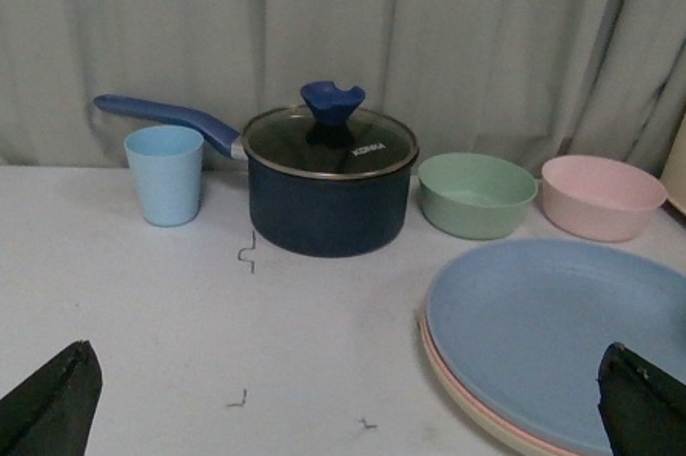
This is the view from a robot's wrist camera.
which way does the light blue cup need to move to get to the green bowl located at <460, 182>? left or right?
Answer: Right.
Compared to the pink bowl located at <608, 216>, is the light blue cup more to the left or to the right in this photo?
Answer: Left.
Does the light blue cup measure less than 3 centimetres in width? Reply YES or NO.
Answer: NO.
